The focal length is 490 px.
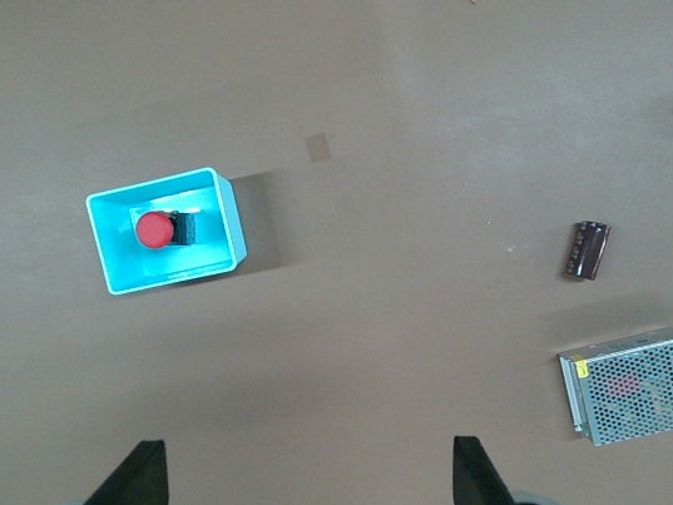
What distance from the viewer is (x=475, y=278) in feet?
1.81

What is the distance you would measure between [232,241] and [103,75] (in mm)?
262

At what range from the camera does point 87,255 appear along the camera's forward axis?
59.0 cm

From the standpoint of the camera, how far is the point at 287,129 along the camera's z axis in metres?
0.56

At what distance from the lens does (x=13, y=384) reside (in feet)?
2.00

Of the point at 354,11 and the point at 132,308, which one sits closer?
the point at 354,11

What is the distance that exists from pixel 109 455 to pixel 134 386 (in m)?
0.10

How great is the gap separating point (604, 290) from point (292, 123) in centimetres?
40.1

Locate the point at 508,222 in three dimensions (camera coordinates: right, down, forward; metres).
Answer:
(0.194, -0.034, 0.545)

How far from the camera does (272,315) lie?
576mm

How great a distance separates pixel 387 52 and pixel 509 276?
28.6cm

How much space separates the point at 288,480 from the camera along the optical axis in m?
0.59

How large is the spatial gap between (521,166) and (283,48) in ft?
0.98

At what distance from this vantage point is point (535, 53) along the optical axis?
53.0cm

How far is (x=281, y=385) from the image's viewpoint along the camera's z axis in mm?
581

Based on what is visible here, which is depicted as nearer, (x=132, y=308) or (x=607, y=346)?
(x=607, y=346)

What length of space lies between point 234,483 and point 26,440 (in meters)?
0.27

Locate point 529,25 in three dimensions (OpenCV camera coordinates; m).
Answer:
(0.210, -0.247, 0.529)

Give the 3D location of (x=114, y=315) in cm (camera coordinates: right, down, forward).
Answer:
(-27.1, 7.7, 59.3)

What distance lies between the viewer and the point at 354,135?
553 millimetres
